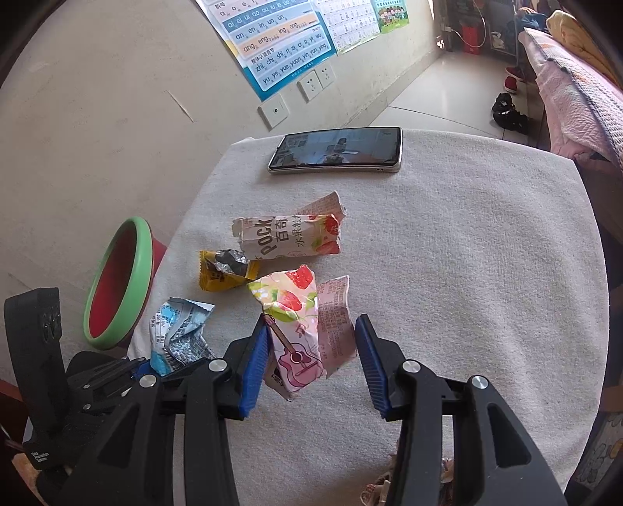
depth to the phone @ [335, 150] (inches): 10.0
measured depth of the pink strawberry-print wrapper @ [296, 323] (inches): 4.3
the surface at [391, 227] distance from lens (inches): 7.8
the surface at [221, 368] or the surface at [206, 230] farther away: surface at [206, 230]
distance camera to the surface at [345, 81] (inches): 29.1
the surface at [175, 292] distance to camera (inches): 10.4
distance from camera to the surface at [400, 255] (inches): 7.3
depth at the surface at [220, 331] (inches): 8.4
